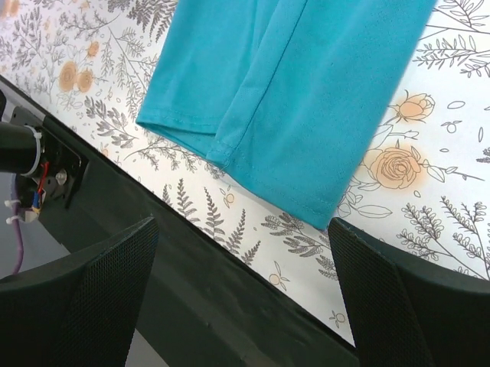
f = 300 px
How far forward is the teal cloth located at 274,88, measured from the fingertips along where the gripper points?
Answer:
4.6 in
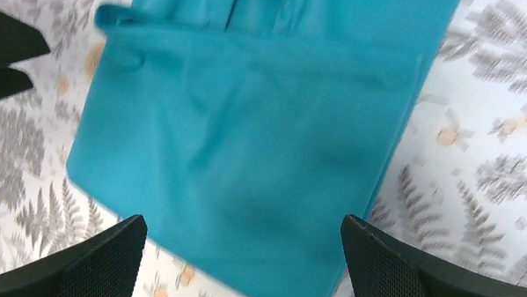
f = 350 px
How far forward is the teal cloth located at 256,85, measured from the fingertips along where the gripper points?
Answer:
3.8 in
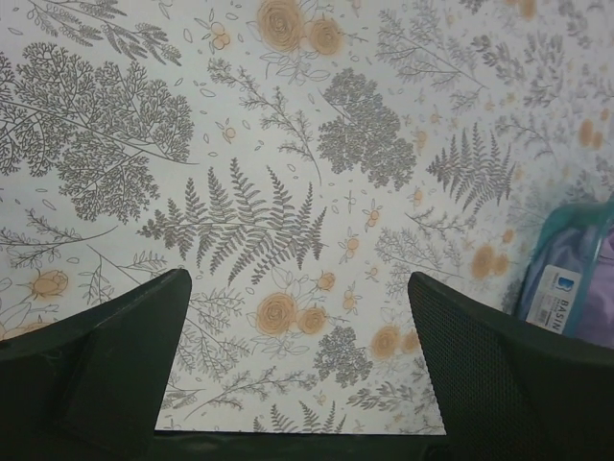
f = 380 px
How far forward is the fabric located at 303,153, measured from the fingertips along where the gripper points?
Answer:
6.8 in
